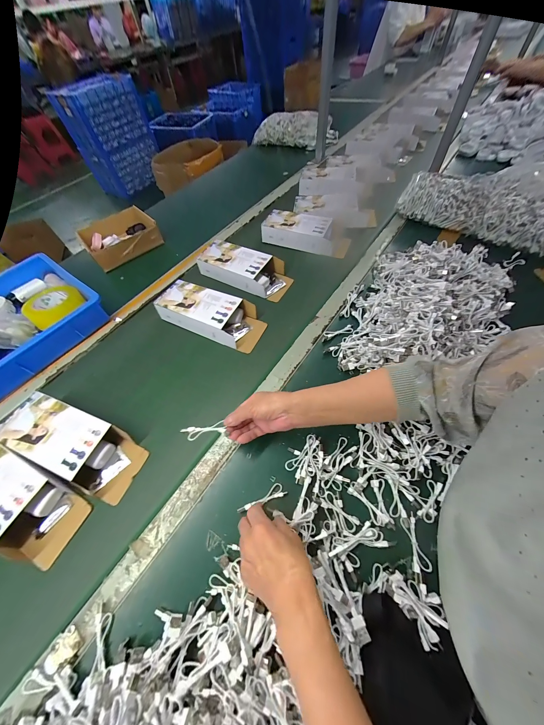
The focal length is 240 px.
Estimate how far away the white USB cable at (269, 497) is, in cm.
38.0
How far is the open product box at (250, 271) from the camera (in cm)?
66.0
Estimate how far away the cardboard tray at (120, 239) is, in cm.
78.1
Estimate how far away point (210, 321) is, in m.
0.548
